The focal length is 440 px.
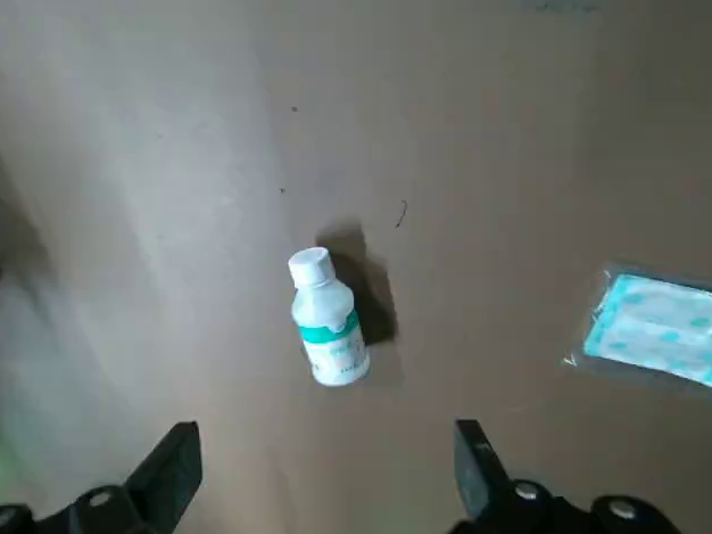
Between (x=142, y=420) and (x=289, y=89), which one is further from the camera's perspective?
(x=142, y=420)

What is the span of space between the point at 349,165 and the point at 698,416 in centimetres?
31.6

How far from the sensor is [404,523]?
456mm

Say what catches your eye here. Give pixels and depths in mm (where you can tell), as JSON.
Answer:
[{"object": "disinfectant", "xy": [328, 319], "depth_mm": 305}, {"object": "small clear packet", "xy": [655, 336]}]

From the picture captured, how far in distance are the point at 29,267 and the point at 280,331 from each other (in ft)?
0.795

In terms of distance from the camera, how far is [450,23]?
0.242m

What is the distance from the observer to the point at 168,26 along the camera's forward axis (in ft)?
0.897

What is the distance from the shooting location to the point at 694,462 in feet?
1.132

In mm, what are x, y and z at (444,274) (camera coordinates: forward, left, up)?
(315, -63, -6)

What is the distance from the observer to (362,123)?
0.276 metres

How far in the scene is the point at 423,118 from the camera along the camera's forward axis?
26.8 centimetres

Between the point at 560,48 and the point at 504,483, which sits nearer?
the point at 504,483

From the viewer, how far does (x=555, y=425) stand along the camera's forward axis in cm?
35.6

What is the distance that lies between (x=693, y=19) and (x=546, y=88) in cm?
7.0

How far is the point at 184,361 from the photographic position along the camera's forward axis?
0.412 m

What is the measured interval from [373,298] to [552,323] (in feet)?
0.427

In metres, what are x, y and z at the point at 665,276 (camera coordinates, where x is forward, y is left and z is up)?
(0.282, -0.200, -0.006)

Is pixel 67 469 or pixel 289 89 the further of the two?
pixel 67 469
